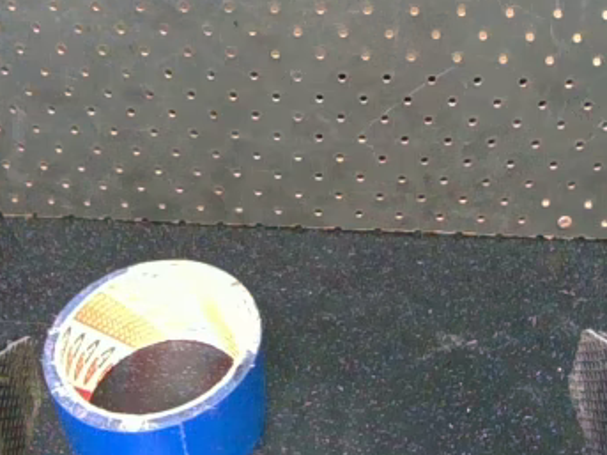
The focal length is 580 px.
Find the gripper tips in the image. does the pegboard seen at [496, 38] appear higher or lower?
Higher.
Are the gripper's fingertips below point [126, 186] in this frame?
Yes.
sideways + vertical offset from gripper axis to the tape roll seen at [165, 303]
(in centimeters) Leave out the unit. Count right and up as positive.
[-7.3, -12.3]
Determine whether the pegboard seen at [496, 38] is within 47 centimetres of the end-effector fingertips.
Yes.
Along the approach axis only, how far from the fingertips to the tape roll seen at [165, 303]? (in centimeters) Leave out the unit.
14.6
